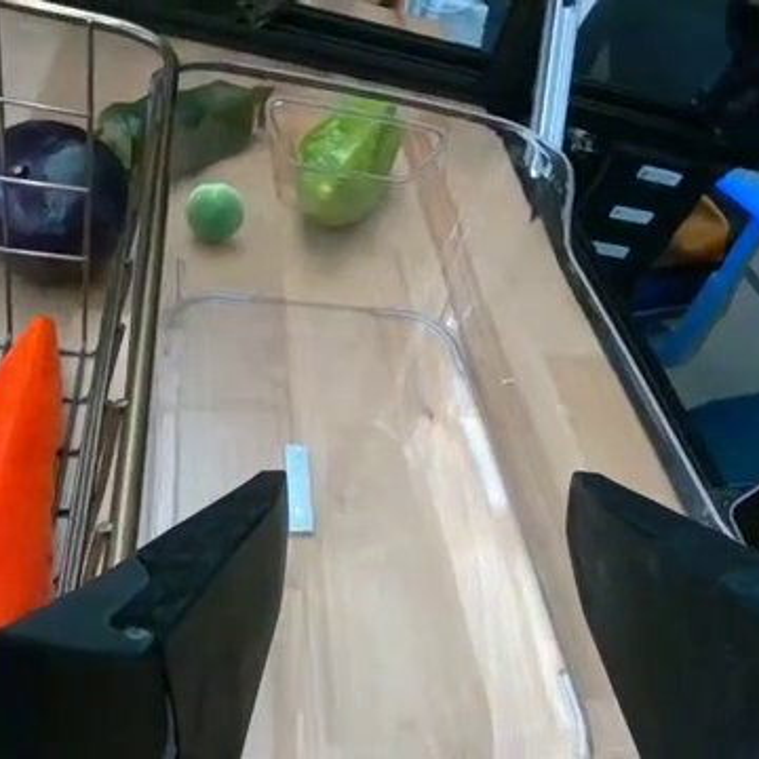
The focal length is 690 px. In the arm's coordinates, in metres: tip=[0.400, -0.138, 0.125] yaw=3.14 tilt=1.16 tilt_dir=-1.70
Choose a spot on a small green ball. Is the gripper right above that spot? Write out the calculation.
Small green ball: at (216, 213)
Going straight down, the gripper lands: below the picture
Offset right in the picture ≈ -0.054 m
Offset up in the picture ≈ 0.242 m
Picture right, in the arm's axes = (cos(yaw), sin(yaw)) = (cos(3.14), sin(3.14)) = (-1.000, 0.002)
Picture up, in the arm's axes = (-sin(yaw), cos(yaw)) = (-0.002, -1.000)
Move = offset right × picture right + offset up × picture up = -0.054 × (-1.000, 0.002) + 0.242 × (-0.002, -1.000) = (0.054, -0.242) m
New position = tip + move = (0.400, -0.138) + (0.054, -0.242) = (0.454, -0.380) m
Length of the move = √(0.054² + (-0.242)²) = 0.248 m
Lined up (within 0.02 m)? 0.248 ≥ 0.02, so no
